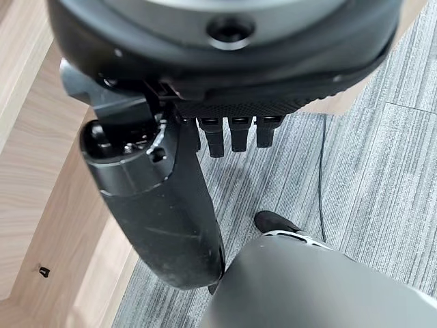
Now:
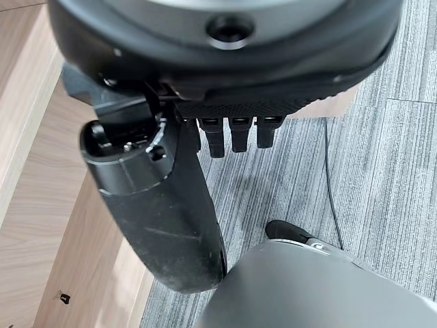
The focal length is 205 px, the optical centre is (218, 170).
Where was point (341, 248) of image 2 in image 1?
[324, 242]
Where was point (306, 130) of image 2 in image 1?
[305, 124]
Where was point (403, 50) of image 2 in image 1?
[407, 56]
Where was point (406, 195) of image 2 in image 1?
[391, 198]
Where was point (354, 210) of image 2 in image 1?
[341, 208]
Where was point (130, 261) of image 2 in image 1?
[115, 240]
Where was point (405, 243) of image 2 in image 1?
[384, 242]
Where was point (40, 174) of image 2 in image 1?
[23, 142]
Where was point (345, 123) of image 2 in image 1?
[343, 122]
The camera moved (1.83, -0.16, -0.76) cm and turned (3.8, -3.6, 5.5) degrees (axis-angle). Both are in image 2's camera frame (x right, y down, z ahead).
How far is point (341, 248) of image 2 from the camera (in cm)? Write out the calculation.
In image 1: (324, 242)
Lens distortion: small
Corrected for the turn = (324, 242) rotated by (-3.8, 3.6, -5.5) degrees = (351, 249)
Parallax in x = 351 − 341 = 10 px
Pixels from centre = 351 − 218 = 133 px
Depth = (focal length × move right − pixels from centre × move ahead) ÷ parallax = (205 × 1.83 − 133 × (-0.76)) ÷ 10 = (375.15 − (-101.08)) ÷ 10 = 476.23 ÷ 10 = 47.6 cm
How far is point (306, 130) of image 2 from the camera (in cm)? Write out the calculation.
In image 1: (305, 124)
Lens distortion: small
Corrected for the turn = (305, 124) rotated by (-3.8, 3.6, -5.5) degrees = (315, 128)
Parallax in x = 315 − 306 = 9 px, too small to triangulate
Depth ≈ 54.0 cm
